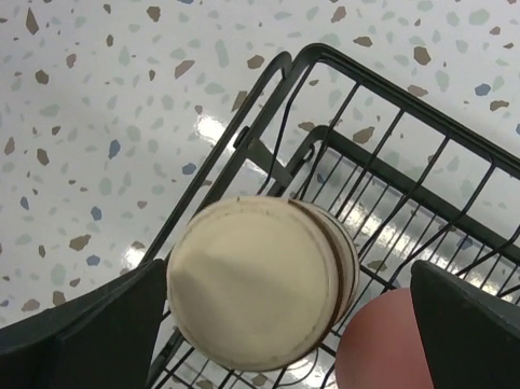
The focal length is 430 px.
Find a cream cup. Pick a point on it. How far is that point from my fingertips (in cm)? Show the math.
Where the fingertips would meet: pixel (287, 271), depth ≈ 14.9 cm
Cream cup: pixel (256, 283), depth ≈ 15.2 cm
Ahead = object depth − fingertip depth = 15.2 − 14.9 = 0.3 cm
Right of the fingertips ≈ -1.1 cm
Down from the fingertips ≈ 0.5 cm
Distance = √(ahead² + right² + down²) = √(0.3² + (-1.1)² + 0.5²) = 1.2 cm
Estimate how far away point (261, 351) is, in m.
0.151
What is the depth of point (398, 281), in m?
0.426
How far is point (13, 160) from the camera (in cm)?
47.5
